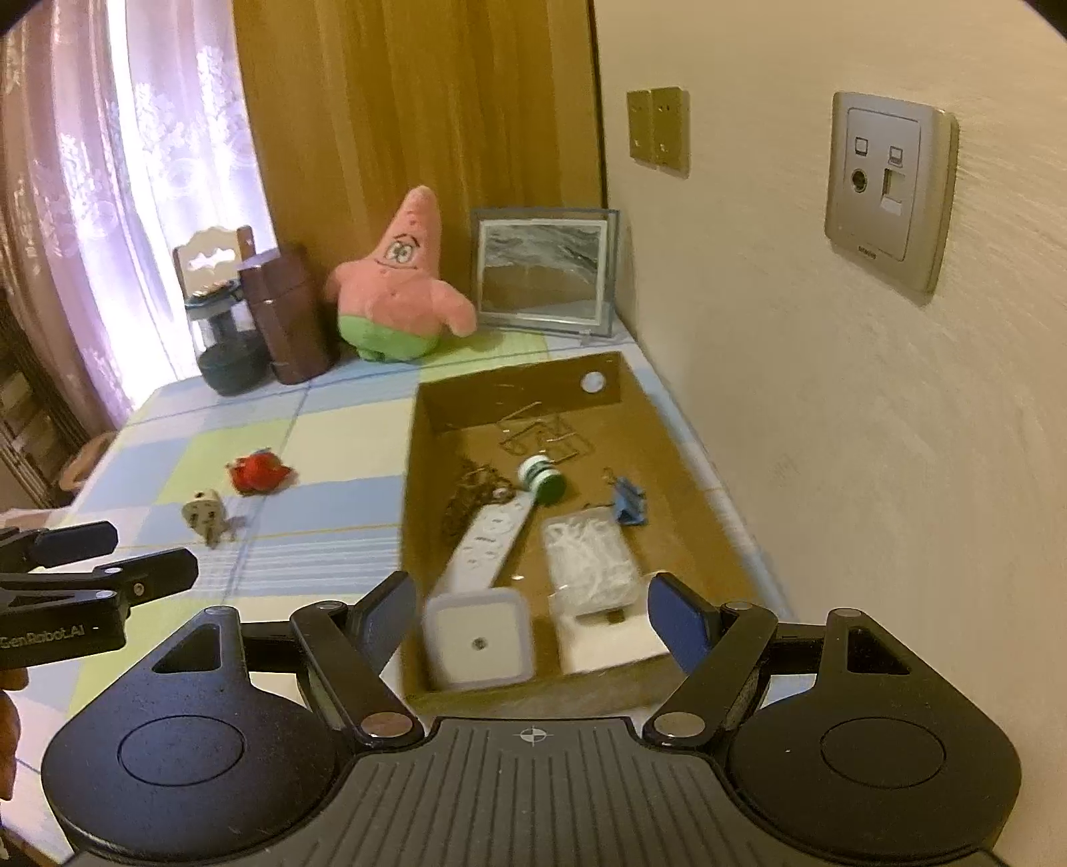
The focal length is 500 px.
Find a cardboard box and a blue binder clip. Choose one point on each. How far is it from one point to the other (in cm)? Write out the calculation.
Cardboard box: at (658, 458), depth ≈ 42.8 cm
Blue binder clip: at (631, 504), depth ≈ 40.9 cm
Offset in the image plane ≈ 4.8 cm
Depth offset = 42.8 - 40.9 = 1.9 cm
Total distance = √(offset in the image plane² + depth offset²) = √(4.8² + 1.9²) = 5.2 cm
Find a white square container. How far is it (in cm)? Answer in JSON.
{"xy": [477, 644], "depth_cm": 29.3}
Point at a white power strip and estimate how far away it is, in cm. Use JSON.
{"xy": [487, 541], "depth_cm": 38.9}
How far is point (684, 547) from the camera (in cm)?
38.0
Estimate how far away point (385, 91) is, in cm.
52.9
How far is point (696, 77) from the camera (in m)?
0.31
